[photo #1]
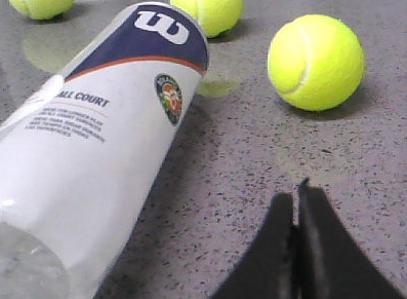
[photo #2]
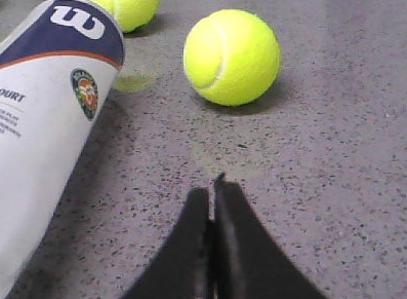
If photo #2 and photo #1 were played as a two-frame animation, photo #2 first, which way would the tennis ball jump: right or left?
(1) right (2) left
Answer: (1)
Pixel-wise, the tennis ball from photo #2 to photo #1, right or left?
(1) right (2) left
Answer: (1)
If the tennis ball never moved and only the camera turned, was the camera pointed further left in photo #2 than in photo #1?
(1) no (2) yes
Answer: (1)
